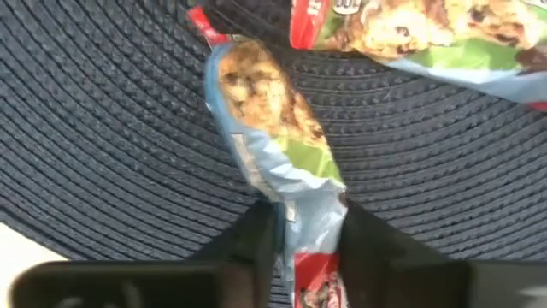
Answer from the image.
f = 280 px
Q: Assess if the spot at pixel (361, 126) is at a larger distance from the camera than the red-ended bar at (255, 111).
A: Yes
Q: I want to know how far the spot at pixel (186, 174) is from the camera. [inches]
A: ~4.3 in
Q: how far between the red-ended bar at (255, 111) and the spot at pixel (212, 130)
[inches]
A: ~1.2 in
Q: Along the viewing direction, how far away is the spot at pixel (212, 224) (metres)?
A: ~0.117 m
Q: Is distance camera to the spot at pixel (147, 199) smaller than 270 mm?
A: Yes
